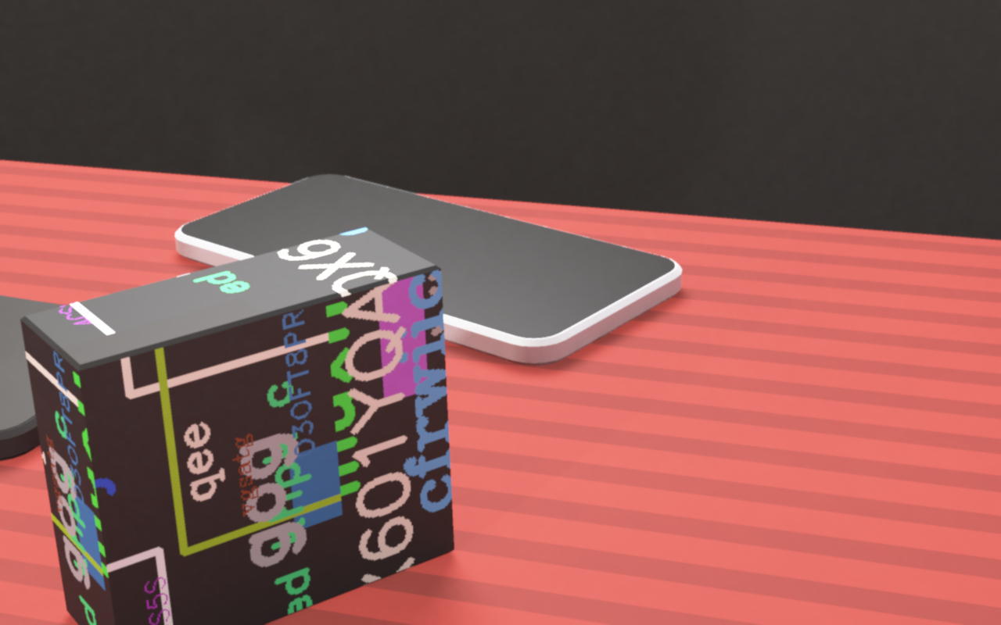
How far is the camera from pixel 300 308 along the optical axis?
0.32m

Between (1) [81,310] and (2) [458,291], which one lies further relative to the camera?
(2) [458,291]

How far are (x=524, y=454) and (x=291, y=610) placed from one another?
8.4cm

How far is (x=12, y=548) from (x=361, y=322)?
0.347ft

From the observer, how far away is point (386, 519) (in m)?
0.35

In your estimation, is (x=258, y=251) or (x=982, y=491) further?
(x=258, y=251)

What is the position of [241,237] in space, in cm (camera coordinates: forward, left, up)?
(52.8, 8.3, 2.4)

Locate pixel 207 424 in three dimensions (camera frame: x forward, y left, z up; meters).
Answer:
(0.317, 0.056, -0.022)

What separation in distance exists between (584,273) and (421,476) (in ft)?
0.50

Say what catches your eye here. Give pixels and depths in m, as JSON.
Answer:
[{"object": "phone", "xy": [479, 256], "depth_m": 0.506}]

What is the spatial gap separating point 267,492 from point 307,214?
0.23m

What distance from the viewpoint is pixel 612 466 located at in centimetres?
39.8

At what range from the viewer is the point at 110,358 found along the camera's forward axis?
0.987 feet

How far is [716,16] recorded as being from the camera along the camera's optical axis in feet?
2.87

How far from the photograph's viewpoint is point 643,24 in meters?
0.89

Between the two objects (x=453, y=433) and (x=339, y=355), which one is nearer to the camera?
(x=339, y=355)

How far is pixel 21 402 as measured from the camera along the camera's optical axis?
422mm

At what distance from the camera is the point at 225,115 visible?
99.0 cm
